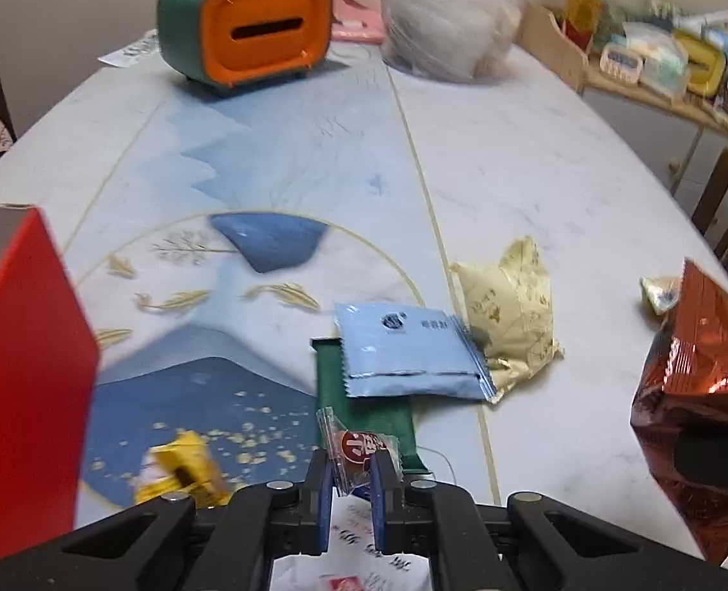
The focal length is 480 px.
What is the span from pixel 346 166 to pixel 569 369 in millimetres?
260

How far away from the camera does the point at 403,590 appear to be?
0.541ft

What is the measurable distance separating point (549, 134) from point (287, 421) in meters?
0.481

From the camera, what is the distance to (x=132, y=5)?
0.825 meters

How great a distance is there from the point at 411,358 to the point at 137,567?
18.9cm

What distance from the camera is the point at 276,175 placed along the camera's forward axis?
402mm

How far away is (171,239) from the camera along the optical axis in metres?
0.332

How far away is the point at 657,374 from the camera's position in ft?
0.417

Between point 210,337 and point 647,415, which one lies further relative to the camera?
point 210,337

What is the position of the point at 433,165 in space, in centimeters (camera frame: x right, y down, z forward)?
(6.5, -12.3, 43.8)

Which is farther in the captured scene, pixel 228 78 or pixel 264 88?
pixel 264 88

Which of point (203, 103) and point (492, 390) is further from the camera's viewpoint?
point (203, 103)

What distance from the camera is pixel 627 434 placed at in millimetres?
247

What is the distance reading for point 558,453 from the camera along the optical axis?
235 millimetres

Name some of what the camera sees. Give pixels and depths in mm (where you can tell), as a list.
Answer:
- green packet (336, 382)
- desk (515, 164): 462 mm
- small clear-wrapped candy (355, 449)

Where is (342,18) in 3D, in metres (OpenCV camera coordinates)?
(-0.037, -0.538, 0.817)

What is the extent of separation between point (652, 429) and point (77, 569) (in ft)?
0.509

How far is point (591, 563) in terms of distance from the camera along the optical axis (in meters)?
0.061
